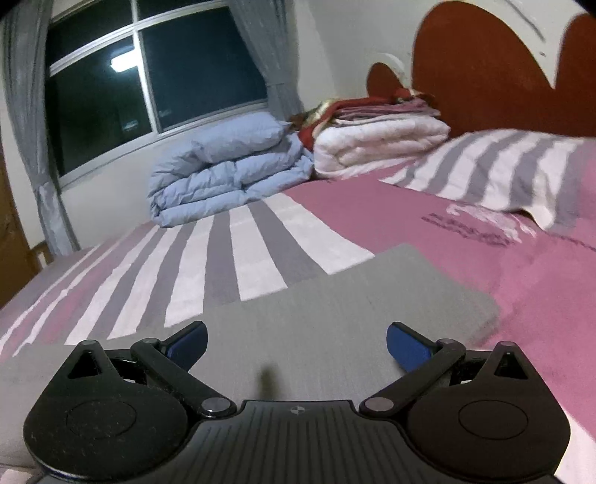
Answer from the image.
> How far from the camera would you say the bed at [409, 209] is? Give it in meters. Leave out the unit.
0.467
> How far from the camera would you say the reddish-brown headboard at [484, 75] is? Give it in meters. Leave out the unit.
0.575
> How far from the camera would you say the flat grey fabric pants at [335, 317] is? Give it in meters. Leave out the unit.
0.253
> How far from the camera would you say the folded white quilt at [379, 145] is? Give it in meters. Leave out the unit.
0.826
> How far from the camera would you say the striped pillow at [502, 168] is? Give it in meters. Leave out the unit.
0.388
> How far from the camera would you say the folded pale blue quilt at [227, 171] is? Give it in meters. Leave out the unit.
0.814
